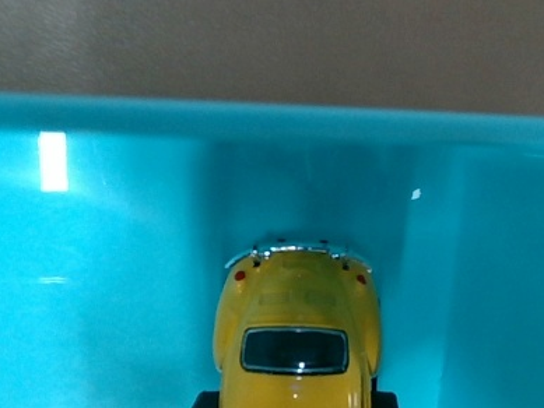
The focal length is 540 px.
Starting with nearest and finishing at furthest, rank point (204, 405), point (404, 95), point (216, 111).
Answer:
point (216, 111)
point (204, 405)
point (404, 95)

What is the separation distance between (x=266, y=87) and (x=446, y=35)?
0.198ft

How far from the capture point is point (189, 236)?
0.568 feet

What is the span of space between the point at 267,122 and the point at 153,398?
0.113m

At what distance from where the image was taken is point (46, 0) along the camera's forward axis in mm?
154

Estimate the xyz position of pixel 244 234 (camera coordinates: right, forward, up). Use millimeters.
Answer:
(-8, 174, -10)

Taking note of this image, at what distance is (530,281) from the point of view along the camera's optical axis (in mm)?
150

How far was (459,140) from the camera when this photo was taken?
0.122 m

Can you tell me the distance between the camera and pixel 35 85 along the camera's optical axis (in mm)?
158

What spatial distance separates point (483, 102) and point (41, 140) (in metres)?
0.138

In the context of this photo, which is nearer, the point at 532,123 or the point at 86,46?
the point at 532,123

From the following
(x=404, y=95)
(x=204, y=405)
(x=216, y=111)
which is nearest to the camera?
(x=216, y=111)

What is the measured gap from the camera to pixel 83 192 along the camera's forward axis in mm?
167

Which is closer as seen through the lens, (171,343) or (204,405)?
(204,405)

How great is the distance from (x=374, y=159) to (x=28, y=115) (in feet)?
0.345

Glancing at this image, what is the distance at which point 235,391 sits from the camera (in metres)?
0.125

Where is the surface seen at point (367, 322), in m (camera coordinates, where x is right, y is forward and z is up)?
(0.026, 0.143, -0.032)

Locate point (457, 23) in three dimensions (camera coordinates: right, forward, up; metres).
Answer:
(0.060, 0.169, 0.058)

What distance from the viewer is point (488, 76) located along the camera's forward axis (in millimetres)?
174

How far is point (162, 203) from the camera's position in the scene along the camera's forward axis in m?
0.170

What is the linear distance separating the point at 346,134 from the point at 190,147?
6.0 cm

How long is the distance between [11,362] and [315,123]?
0.124 meters

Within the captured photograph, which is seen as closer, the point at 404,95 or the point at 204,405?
the point at 204,405
